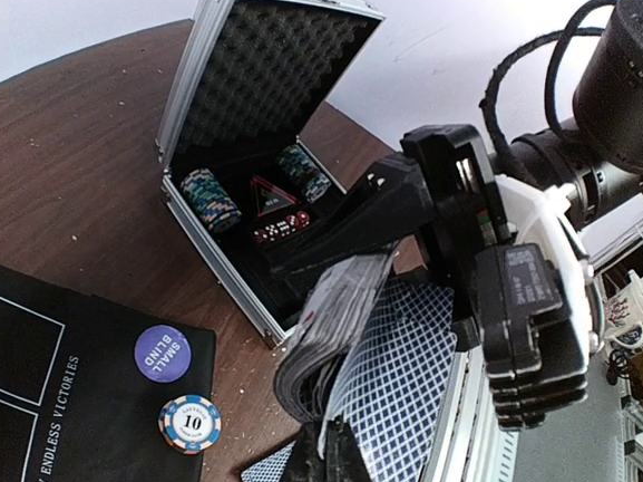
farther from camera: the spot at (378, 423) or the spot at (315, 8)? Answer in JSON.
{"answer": "spot at (315, 8)"}
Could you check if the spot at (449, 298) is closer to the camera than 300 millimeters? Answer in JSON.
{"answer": true}
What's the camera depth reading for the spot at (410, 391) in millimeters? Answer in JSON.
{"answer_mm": 112}
